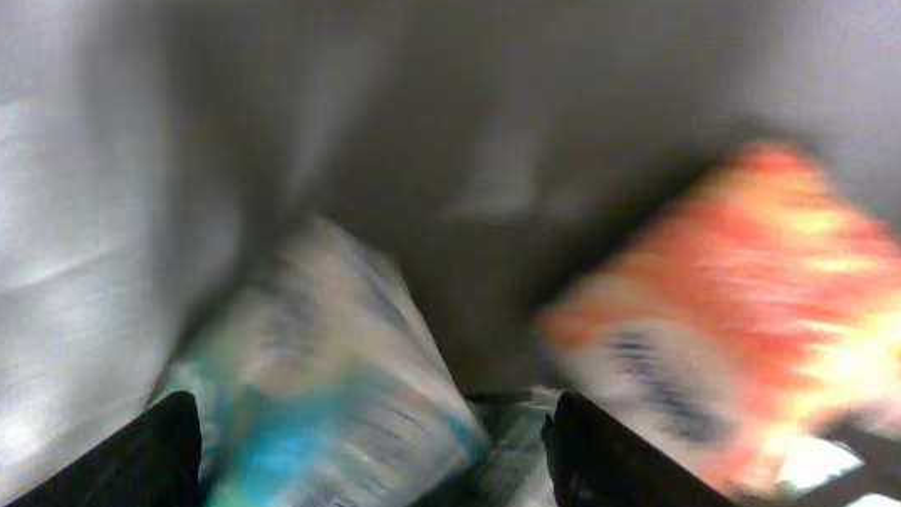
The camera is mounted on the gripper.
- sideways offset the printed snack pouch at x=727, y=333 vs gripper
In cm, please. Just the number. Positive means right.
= 8.0
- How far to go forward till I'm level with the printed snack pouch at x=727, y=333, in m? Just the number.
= 0.028
